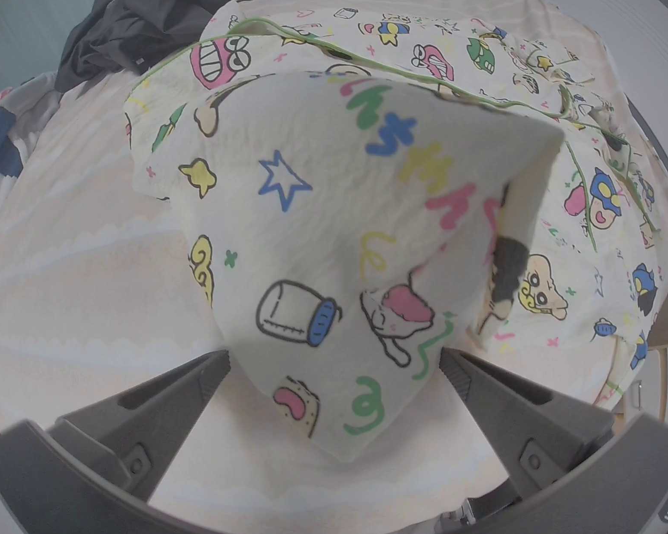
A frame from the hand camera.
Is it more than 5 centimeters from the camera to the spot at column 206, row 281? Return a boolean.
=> True
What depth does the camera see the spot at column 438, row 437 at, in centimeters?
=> 8.6 centimeters or so.
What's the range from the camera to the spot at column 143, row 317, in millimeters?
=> The spot at column 143, row 317 sits about 96 millimeters away.
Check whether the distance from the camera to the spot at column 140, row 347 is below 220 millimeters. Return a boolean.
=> True
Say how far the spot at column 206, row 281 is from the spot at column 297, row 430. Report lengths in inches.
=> That's roughly 3.1 inches.
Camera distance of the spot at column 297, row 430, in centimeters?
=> Approximately 8.7 centimeters.
